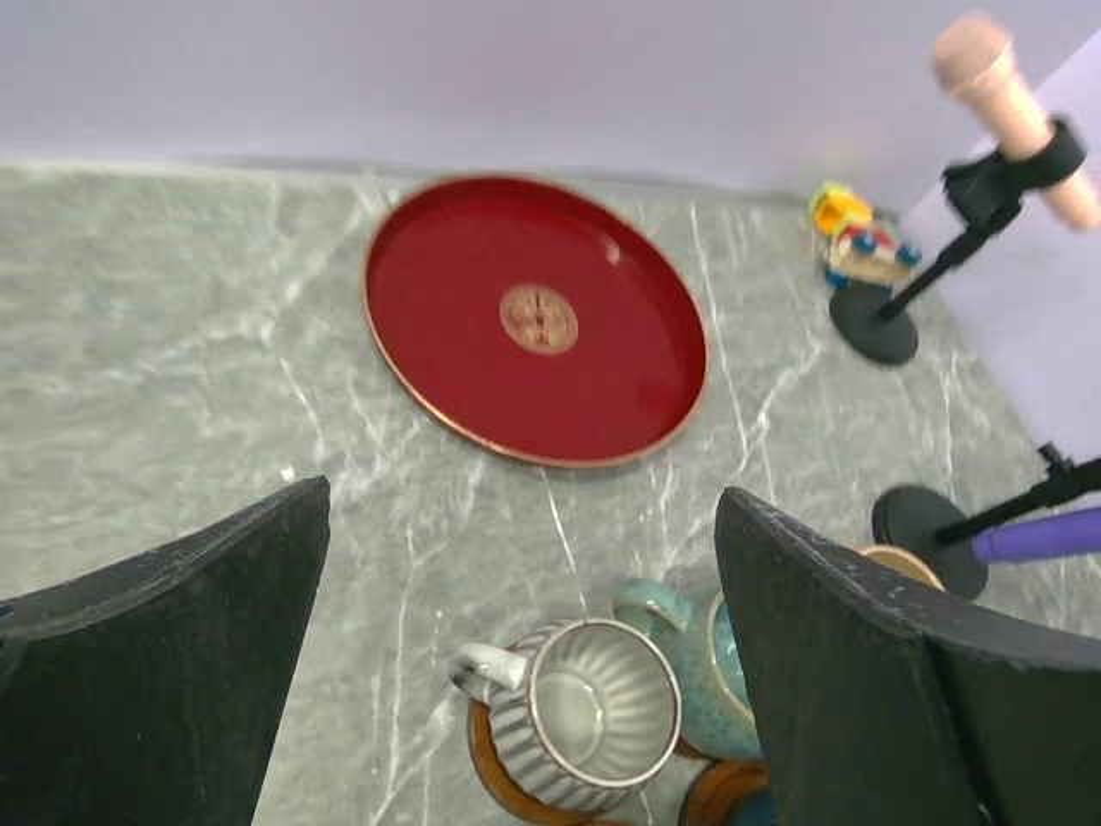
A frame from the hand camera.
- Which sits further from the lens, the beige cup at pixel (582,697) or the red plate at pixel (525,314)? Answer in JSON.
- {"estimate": "red plate"}
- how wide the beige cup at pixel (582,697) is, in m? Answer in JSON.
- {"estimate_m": 0.104}
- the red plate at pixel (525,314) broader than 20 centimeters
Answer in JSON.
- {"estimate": true}
